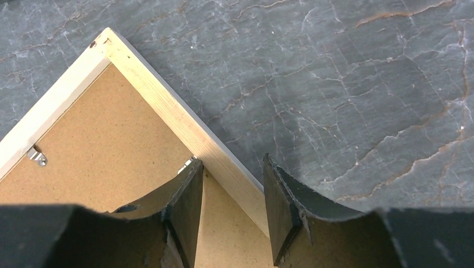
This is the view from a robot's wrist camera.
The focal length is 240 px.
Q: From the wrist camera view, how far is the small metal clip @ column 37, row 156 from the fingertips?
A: 15.3 cm
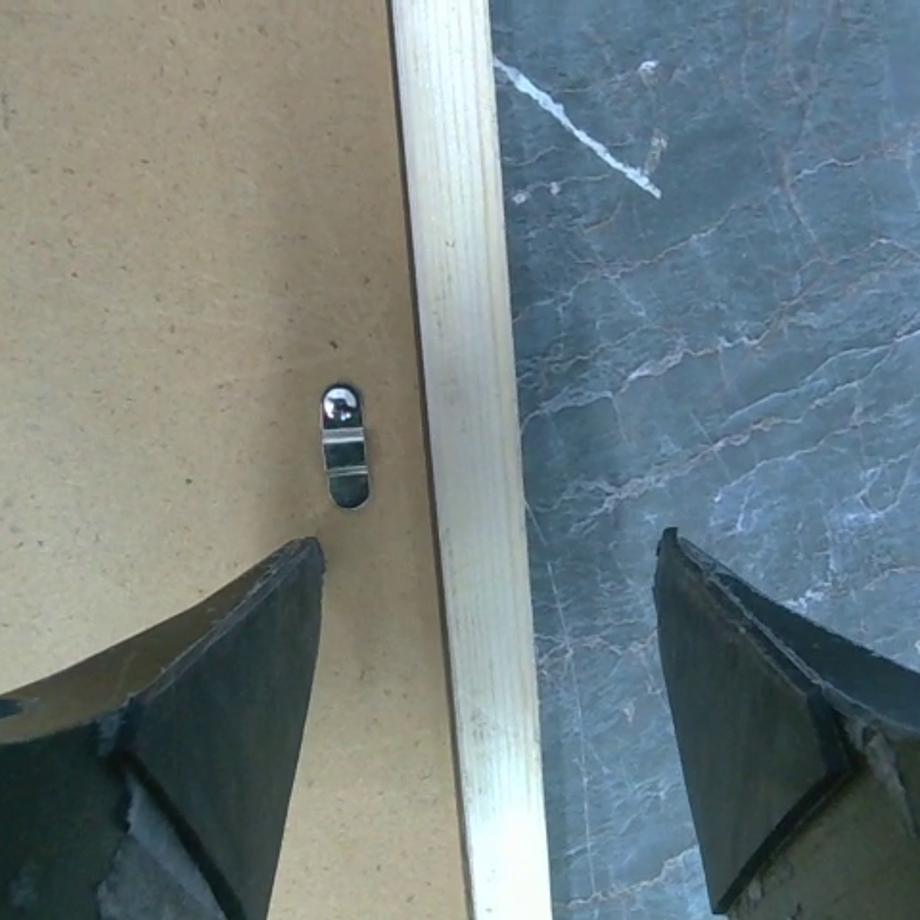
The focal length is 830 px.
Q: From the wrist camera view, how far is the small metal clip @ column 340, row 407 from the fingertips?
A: 3.9 cm
